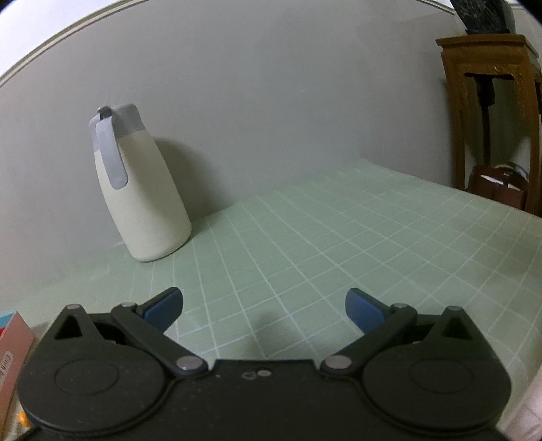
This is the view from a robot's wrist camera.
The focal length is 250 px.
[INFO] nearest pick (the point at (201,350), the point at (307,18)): point at (201,350)
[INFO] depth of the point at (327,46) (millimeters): 473
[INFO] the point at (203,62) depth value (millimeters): 422
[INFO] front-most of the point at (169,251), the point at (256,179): point at (169,251)
